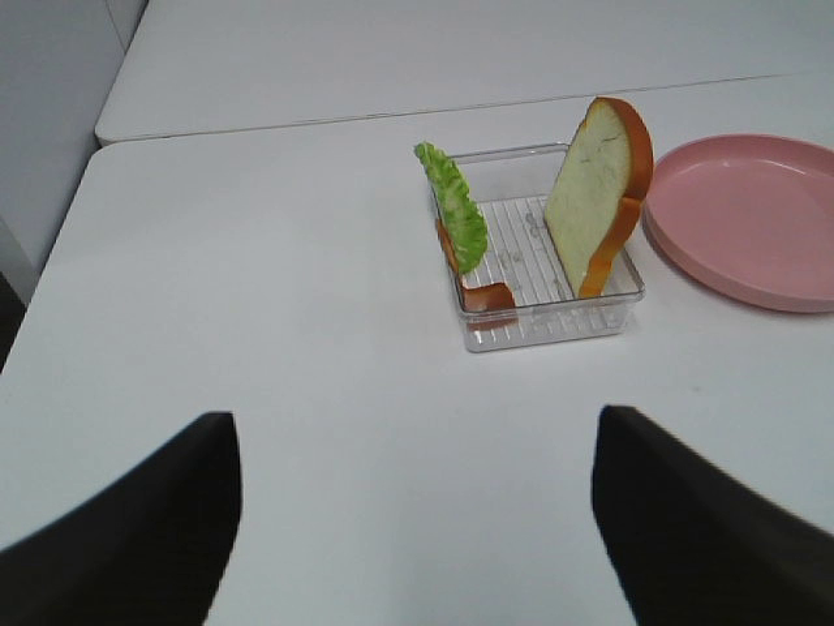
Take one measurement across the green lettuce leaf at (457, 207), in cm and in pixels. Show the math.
Actual size ≈ 10.8 cm
Edges: (434, 146), (478, 262)
Size in pixels = sqrt((478 - 434)^2 + (262 - 146)^2) = 124 px
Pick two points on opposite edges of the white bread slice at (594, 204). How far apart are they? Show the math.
Actual size ≈ 13.7 cm
Edges: (566, 275), (633, 109)
Size in pixels = sqrt((633 - 566)^2 + (275 - 109)^2) = 179 px
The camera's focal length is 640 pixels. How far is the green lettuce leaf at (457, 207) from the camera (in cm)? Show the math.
Depth = focal length * actual size / size in pixels = 640 * 10.8 / 124 = 55.7 cm
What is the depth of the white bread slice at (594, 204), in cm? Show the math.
Depth = focal length * actual size / size in pixels = 640 * 13.7 / 179 = 49.0 cm
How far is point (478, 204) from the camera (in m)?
0.60
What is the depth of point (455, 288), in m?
0.48
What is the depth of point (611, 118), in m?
0.46
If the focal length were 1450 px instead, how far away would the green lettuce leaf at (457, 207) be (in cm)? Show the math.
Depth = focal length * actual size / size in pixels = 1450 * 10.8 / 124 = 126.3 cm
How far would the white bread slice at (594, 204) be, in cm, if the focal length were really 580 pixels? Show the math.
Depth = focal length * actual size / size in pixels = 580 * 13.7 / 179 = 44.4 cm
